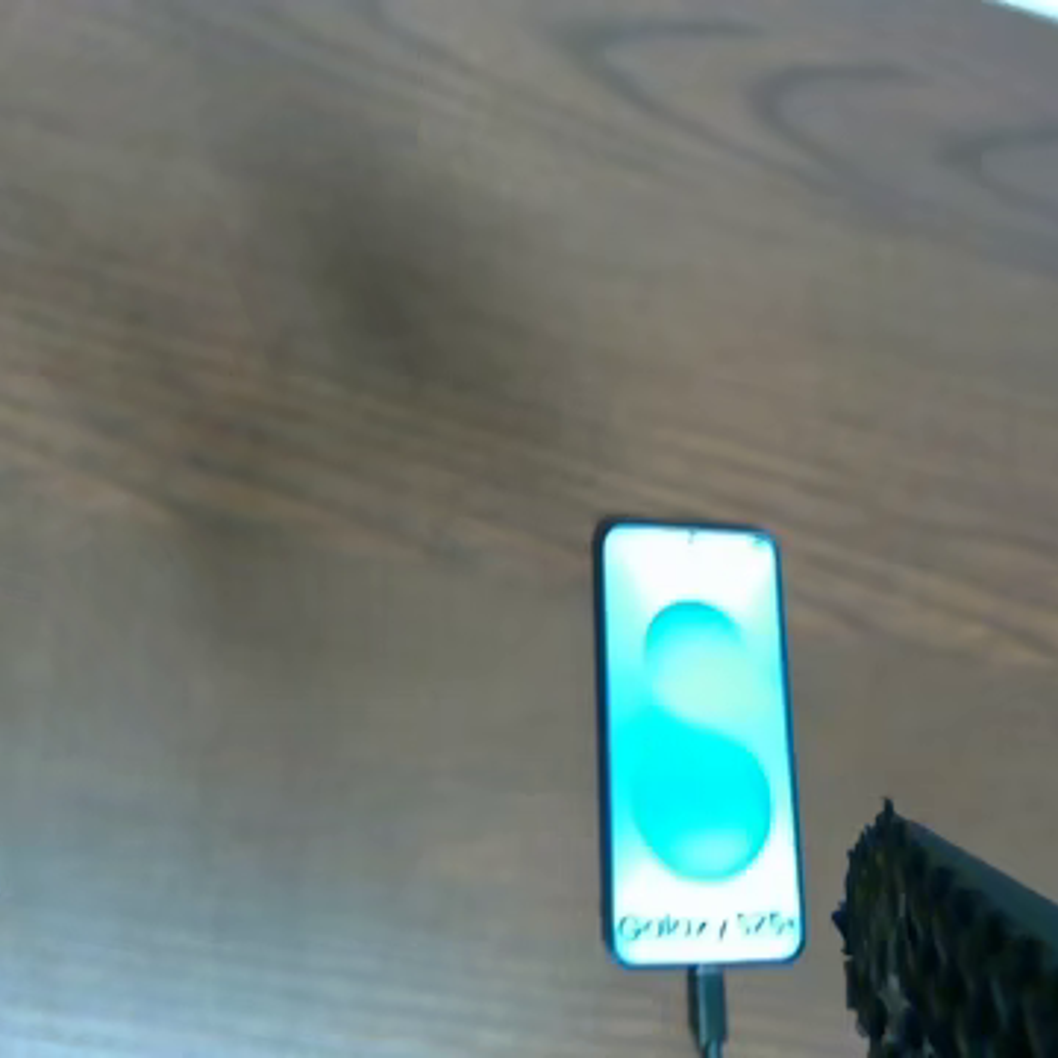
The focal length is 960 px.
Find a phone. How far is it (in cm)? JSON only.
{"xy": [700, 833], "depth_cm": 34.3}
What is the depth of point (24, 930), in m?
0.29
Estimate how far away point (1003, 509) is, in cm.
42.0
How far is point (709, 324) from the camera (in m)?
0.41
